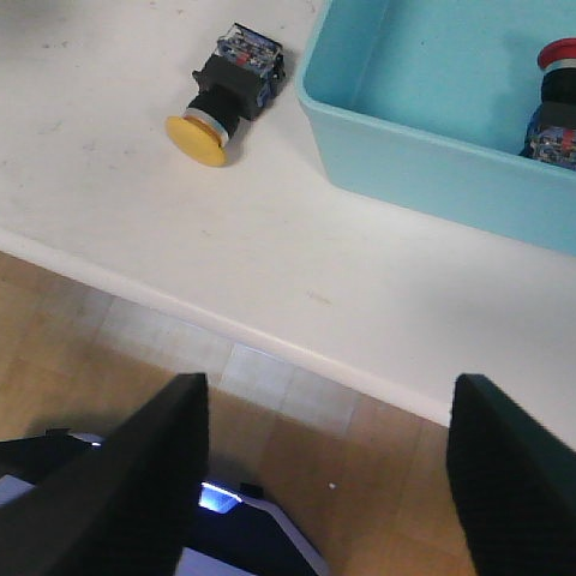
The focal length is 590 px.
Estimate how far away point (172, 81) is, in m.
0.370
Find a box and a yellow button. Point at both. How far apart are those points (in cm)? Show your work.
Box: pixel (419, 90), depth: about 35.9 cm
Yellow button: pixel (192, 137), depth: about 33.0 cm
Difference in the image plane: about 13.5 cm
Depth difference = 35.9 - 33.0 = 2.9 cm
Straight-line distance = sqrt(difference in the image plane^2 + depth difference^2) = sqrt(13.5^2 + 2.9^2) = 13.8 cm
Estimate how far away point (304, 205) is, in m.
0.348
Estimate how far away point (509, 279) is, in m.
0.333
